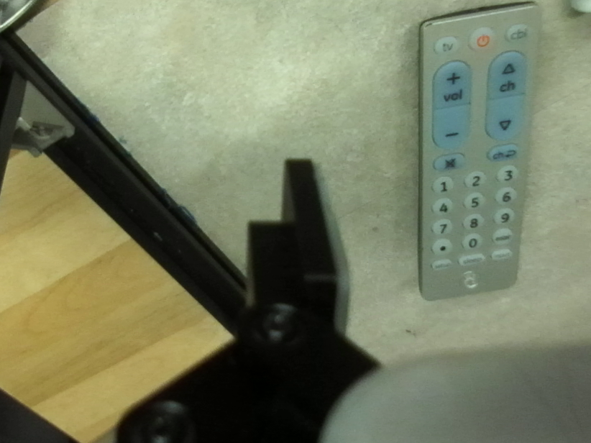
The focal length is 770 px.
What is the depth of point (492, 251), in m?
0.37
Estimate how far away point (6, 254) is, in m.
0.38
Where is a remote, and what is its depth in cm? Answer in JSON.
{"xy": [477, 157], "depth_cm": 33.6}
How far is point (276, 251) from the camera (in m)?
0.13
